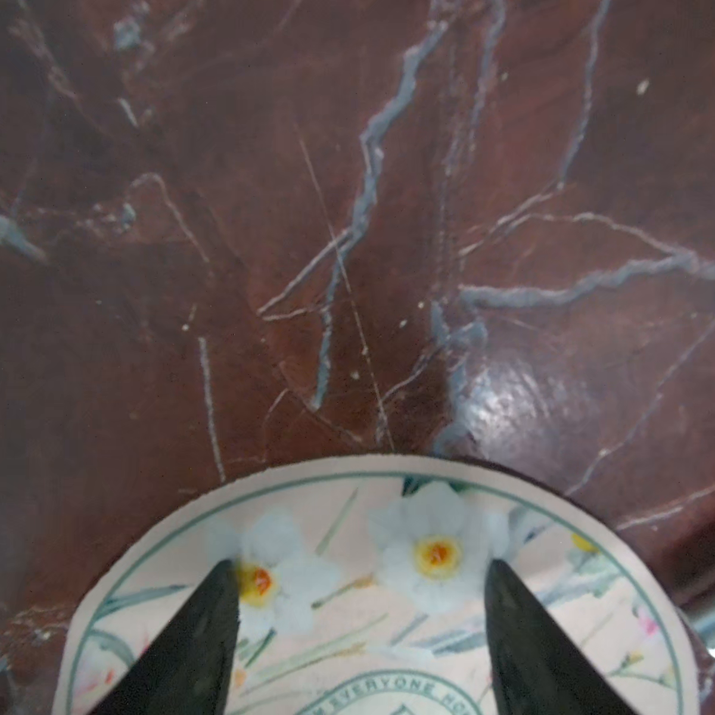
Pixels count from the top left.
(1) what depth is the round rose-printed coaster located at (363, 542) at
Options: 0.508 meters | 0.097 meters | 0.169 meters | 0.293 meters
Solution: 0.097 meters
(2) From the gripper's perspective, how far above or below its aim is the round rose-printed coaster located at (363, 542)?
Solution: 0.006 meters up.
